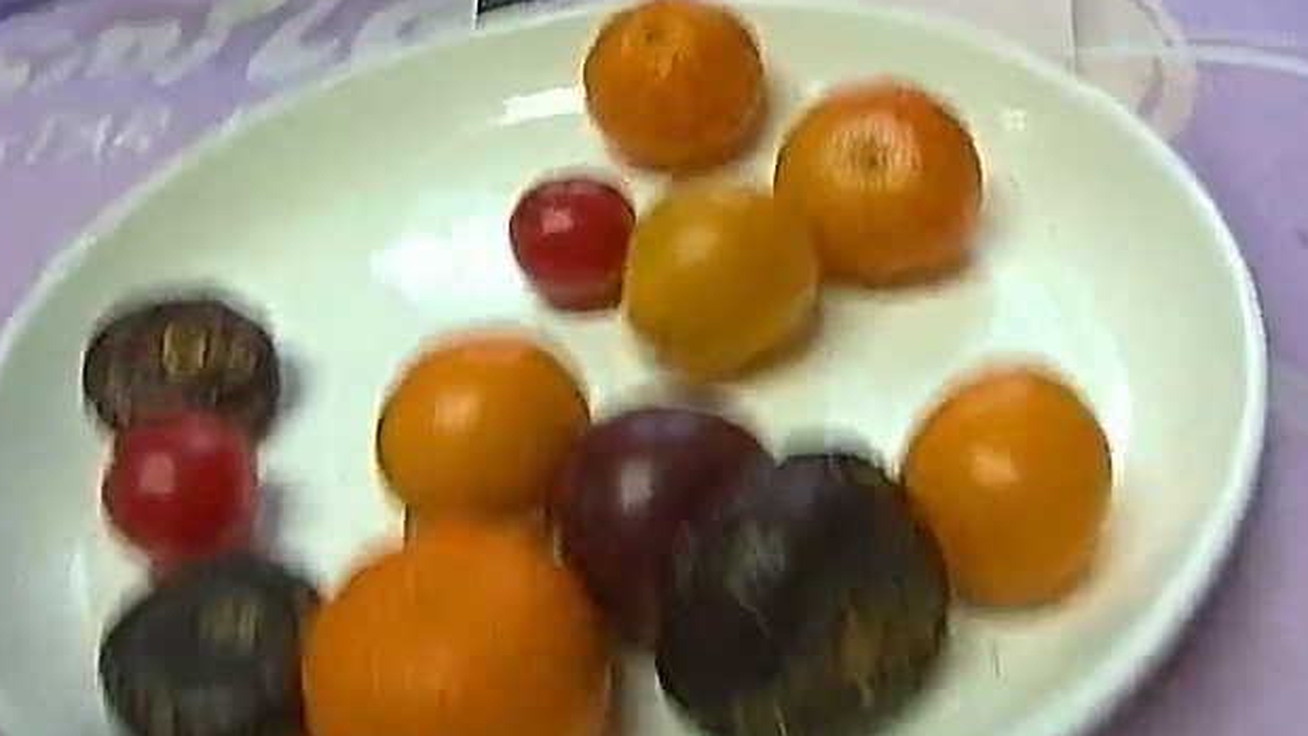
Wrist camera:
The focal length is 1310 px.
> If the white oval plate seen at (353, 210) were shoved to the left across the picture, would it head toward the edge or the middle?
The edge.
> To have a horizontal scan of the image reach the red tomato seen at (176, 487) before the orange seen at (882, 172), should it begin at the left or right edge?
Left.
> If the camera were pointing due south, would the red tomato seen at (176, 487) be east or west of the orange seen at (882, 172)?
East.
> If y coordinates were measured upward from the bottom edge of the photo, which of the red tomato seen at (176, 487) or the orange seen at (882, 172) would have the smaller y?
The red tomato.
